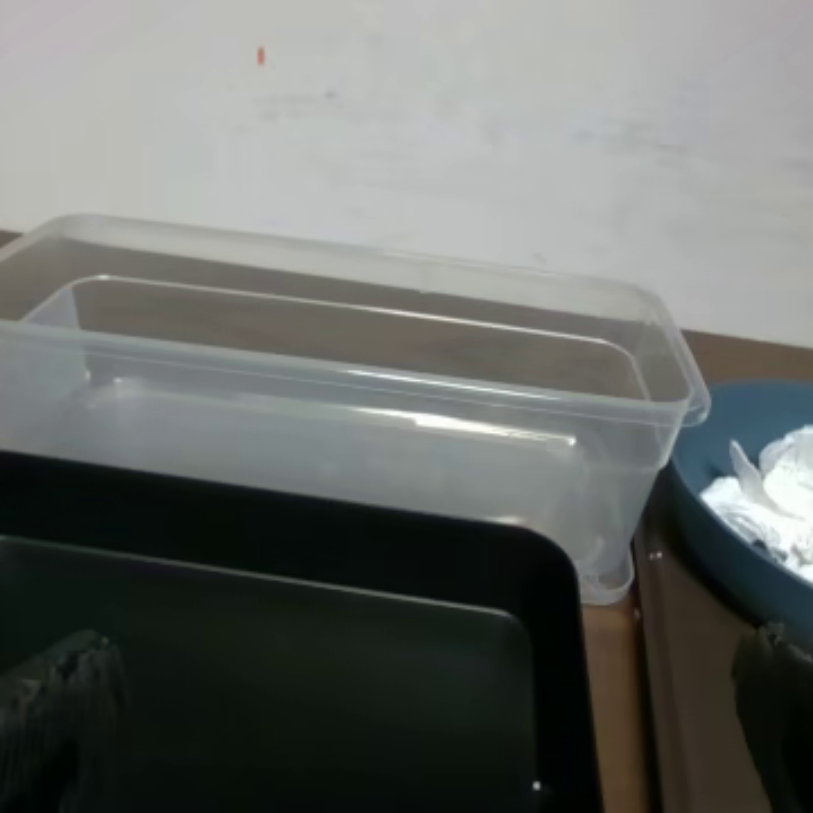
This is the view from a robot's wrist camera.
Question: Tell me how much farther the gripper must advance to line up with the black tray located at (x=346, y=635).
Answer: Approx. 15.7 cm

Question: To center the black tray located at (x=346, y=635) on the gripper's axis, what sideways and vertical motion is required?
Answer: Left: 3.2 cm, then down: 14.3 cm

